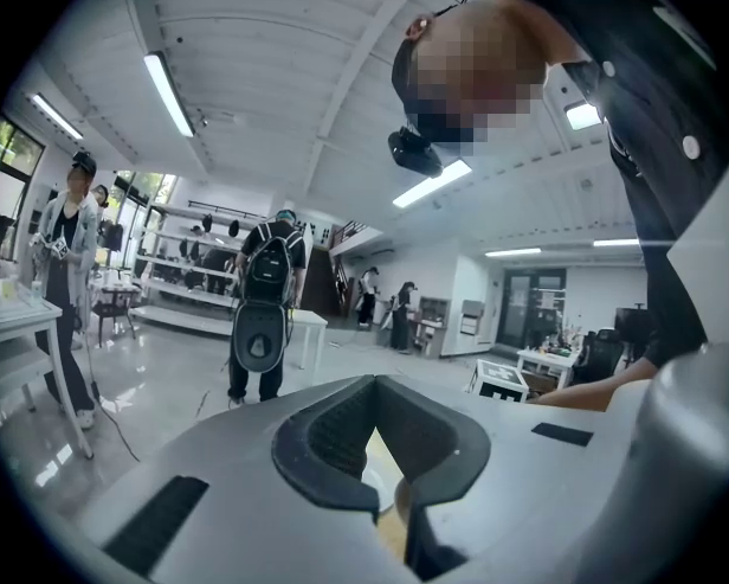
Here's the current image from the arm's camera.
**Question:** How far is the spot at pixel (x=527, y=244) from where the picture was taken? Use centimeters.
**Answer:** 287.4 centimeters.

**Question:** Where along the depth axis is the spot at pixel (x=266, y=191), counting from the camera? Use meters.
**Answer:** 2.816 meters.

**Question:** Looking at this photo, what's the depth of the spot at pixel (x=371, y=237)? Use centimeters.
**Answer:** 459.3 centimeters.

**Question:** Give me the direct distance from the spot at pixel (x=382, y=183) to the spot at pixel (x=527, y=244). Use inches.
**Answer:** 127.2 inches.

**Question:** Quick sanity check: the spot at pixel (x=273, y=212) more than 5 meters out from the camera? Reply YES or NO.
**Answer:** NO.

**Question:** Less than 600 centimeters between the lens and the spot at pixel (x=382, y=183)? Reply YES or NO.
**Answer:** YES.

